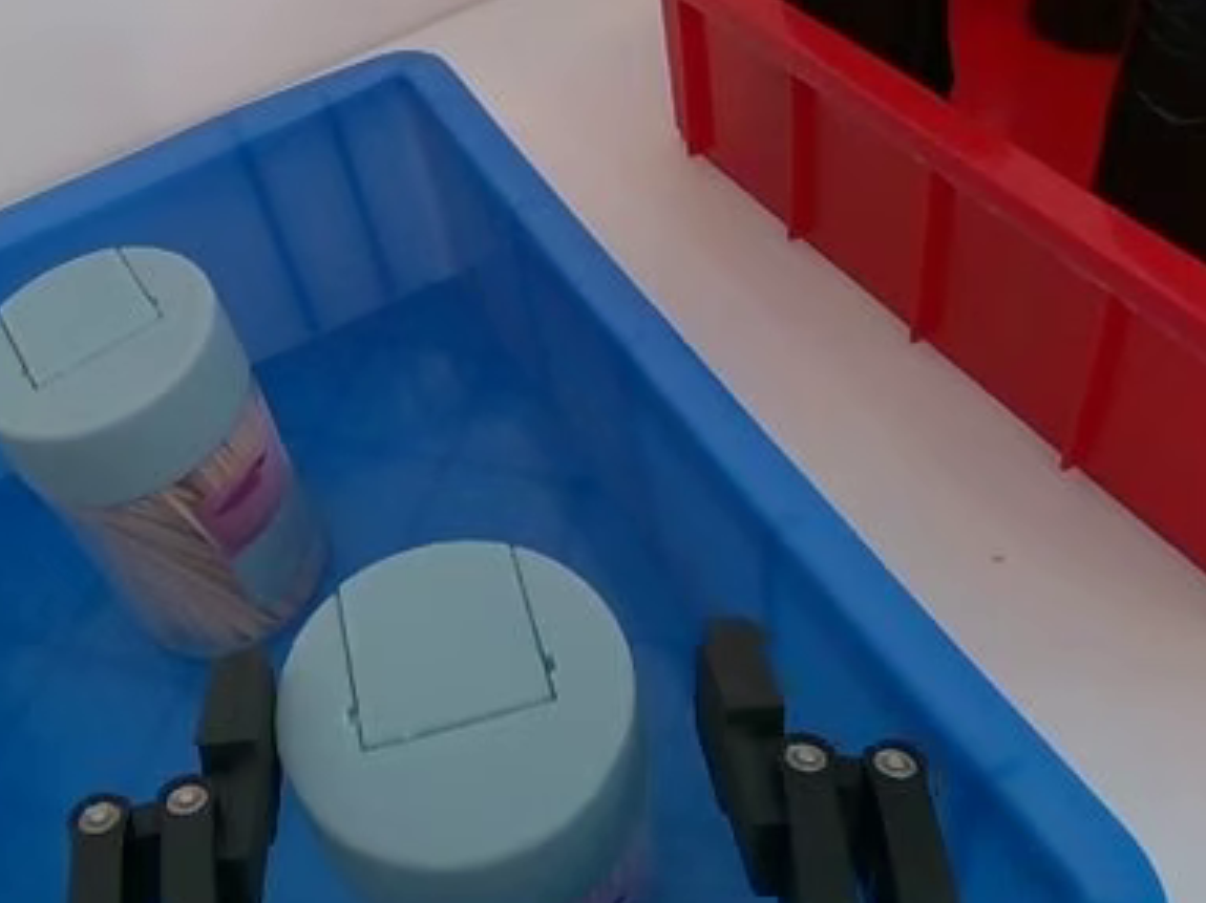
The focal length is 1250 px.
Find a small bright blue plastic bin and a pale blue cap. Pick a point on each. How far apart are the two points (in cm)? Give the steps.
Small bright blue plastic bin: at (373, 212), depth ≈ 31.6 cm
Pale blue cap: at (455, 753), depth ≈ 16.1 cm
Gap across the image ≈ 8.0 cm
Depth gap = 31.6 − 16.1 = 15.5 cm
Total distance = √(gap across the image² + depth gap²) = √(8.0² + 15.5²) = 17.4 cm
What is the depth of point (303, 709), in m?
0.17
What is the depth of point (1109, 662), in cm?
23.6
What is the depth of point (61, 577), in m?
0.29
